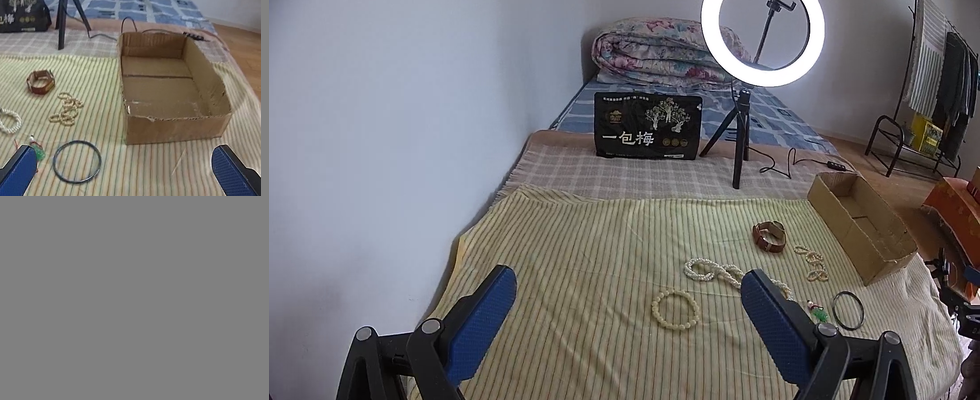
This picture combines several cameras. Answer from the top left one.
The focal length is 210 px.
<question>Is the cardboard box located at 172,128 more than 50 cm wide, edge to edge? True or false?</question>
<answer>False</answer>
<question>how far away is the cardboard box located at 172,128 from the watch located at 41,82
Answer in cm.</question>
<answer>27.6 cm</answer>
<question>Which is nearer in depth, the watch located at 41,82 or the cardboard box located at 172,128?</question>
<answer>The cardboard box</answer>
